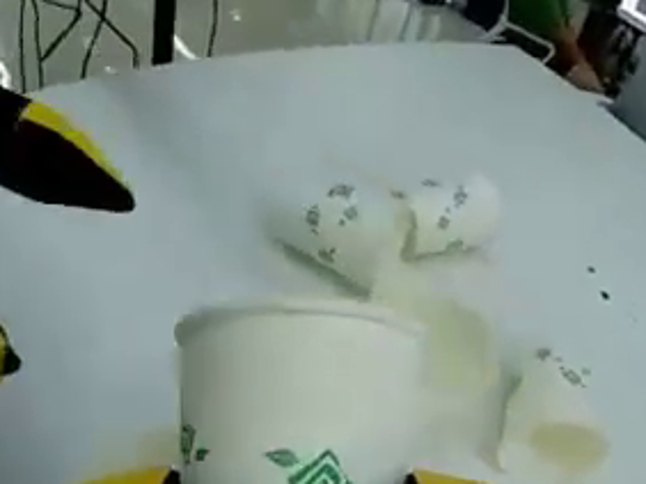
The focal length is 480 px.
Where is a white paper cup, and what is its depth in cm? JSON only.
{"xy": [347, 225], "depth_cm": 32.0}
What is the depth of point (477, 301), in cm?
36.9
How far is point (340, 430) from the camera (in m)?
0.093
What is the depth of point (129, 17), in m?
2.412
